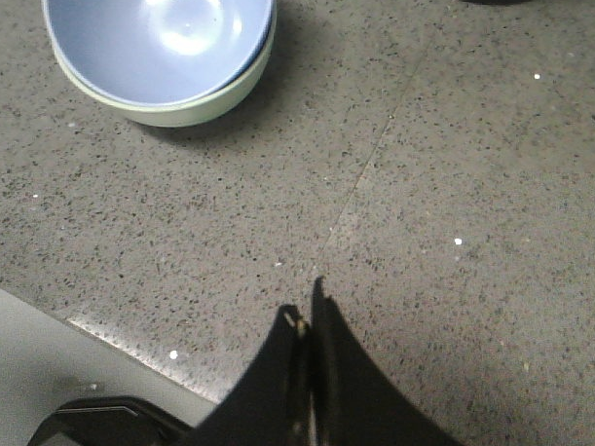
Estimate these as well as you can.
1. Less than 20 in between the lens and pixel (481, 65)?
Yes.
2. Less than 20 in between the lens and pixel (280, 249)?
Yes.
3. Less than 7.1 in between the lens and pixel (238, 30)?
No.
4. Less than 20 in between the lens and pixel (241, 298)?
Yes.
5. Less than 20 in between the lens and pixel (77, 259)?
Yes.
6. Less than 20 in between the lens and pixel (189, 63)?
Yes.
